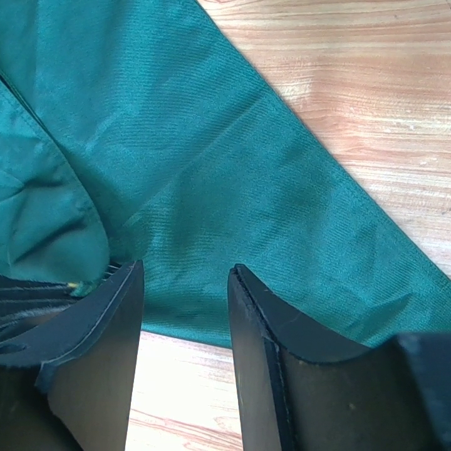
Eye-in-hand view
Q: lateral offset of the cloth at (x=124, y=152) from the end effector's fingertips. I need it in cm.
Looks like 4.2 centimetres left.

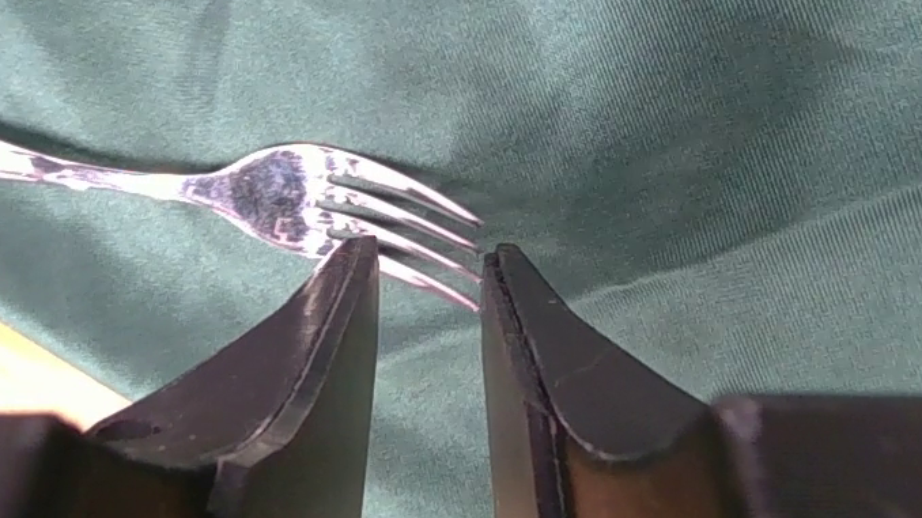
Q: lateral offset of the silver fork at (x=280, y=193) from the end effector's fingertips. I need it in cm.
Looks like 2.9 centimetres left.

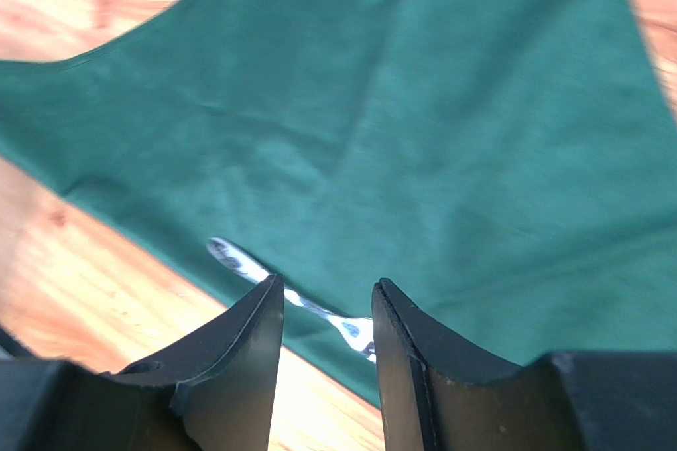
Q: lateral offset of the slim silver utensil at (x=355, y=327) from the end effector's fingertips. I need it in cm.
Looks like 1.7 centimetres right.

